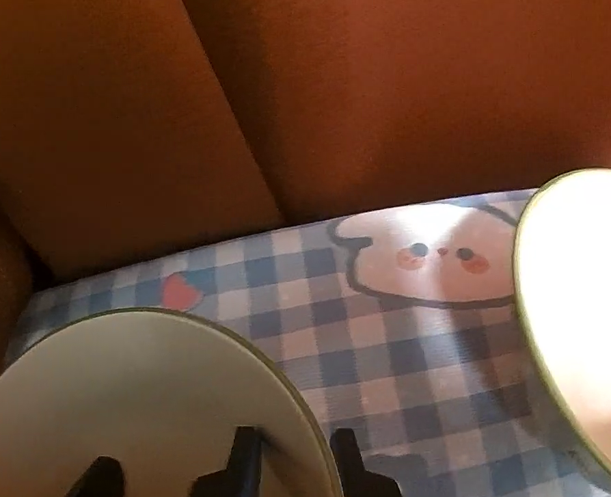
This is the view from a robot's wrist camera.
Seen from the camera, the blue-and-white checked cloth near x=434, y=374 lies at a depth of fifteen centimetres.
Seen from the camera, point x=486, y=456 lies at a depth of thirteen centimetres.
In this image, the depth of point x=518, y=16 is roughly thirteen centimetres.
